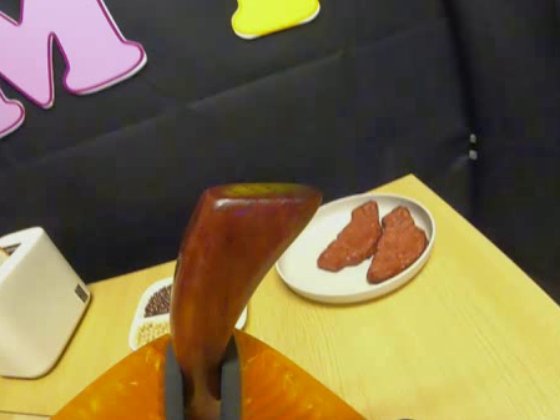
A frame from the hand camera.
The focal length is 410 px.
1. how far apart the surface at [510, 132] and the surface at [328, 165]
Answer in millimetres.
390
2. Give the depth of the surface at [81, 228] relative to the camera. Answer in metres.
0.680
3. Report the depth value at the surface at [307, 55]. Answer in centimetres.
63.1
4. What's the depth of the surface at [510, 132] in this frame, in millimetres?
699
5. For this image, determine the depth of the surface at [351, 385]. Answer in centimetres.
32.7
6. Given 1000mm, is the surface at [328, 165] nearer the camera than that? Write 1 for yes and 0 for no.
1
